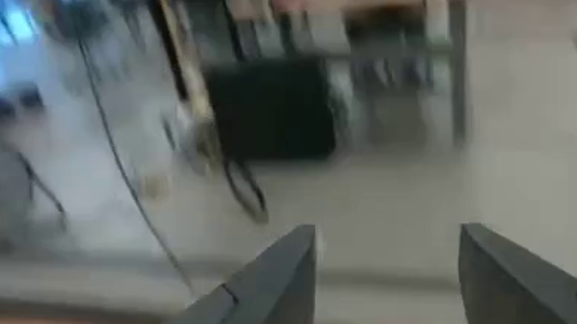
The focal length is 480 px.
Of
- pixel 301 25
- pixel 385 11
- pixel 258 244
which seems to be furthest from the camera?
pixel 301 25

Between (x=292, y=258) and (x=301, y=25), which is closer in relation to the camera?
(x=292, y=258)

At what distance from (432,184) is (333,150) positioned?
0.67 metres

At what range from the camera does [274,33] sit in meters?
3.08

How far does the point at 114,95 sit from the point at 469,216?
140.24 inches

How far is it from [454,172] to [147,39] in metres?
3.34

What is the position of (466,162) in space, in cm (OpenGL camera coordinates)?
(94.0, -0.1, -242.9)

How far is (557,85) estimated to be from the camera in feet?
10.23

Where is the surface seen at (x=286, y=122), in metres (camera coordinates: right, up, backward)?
(-0.002, 0.213, -2.587)

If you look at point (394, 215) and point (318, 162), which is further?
point (318, 162)

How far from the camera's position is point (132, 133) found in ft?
11.74

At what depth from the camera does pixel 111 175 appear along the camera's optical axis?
3.02m

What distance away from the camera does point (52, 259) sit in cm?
230.5

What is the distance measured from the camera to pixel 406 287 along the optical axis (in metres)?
1.69

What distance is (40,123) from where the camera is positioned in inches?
163.28

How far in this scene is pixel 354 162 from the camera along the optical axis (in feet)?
8.69

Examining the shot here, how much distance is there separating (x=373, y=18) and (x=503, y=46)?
1.98 m

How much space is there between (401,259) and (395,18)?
4.278 ft

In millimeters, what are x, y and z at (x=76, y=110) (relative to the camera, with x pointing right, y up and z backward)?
(-1778, 440, -4309)

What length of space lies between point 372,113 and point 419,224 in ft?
4.13

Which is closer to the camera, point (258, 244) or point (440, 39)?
point (258, 244)

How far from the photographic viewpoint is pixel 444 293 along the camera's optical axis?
163.4 cm

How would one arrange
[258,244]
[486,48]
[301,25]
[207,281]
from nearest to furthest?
1. [207,281]
2. [258,244]
3. [301,25]
4. [486,48]
